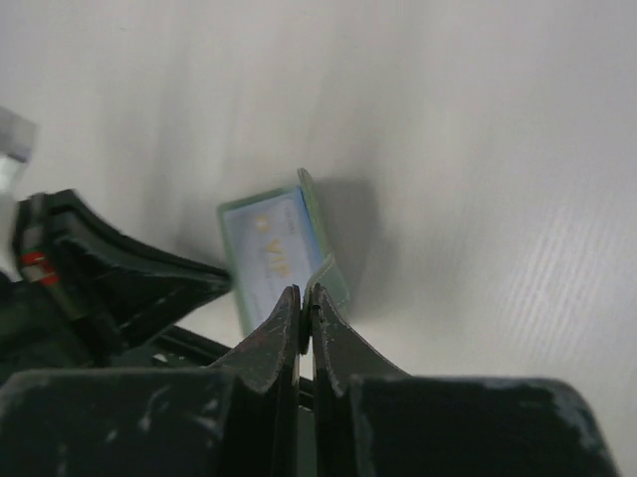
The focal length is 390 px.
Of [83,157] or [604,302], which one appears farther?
[83,157]

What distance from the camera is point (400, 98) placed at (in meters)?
0.243

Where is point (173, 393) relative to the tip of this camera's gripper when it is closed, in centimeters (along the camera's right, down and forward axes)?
(-0.8, -0.8, -11.7)

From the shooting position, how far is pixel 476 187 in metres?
0.233

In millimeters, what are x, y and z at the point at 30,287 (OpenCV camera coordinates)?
(-144, 23, 193)

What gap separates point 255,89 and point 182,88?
63 mm

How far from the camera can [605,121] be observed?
209mm

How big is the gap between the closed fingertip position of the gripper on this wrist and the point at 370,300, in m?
0.120

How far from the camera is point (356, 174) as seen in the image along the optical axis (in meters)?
0.256

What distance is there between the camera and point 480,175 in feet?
0.760

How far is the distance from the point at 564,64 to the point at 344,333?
0.211 m

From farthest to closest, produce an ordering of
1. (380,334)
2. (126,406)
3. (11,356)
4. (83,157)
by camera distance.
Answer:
(83,157)
(380,334)
(11,356)
(126,406)

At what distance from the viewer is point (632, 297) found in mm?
212

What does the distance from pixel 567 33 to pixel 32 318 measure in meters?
0.325

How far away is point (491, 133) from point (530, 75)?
37mm

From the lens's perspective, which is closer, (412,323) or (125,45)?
(412,323)

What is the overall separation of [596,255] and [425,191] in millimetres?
101

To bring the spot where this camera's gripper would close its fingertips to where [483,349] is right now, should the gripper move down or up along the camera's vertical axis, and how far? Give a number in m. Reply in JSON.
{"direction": "down", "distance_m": 0.046}

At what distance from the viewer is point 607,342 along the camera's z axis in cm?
21.7

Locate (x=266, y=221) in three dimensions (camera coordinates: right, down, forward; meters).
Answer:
(-0.036, -0.014, 0.266)

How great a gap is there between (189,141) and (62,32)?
163 mm

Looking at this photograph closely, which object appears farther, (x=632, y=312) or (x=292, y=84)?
(x=292, y=84)

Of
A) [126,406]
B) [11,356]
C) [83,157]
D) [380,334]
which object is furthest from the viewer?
[83,157]

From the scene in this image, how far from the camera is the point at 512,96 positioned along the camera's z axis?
8.75 inches

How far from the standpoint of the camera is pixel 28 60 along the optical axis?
13.66 inches

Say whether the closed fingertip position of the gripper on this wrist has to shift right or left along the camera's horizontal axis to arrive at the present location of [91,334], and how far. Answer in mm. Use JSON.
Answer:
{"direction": "left", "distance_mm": 127}

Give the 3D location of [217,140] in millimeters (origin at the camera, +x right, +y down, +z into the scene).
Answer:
(-75, -75, 289)
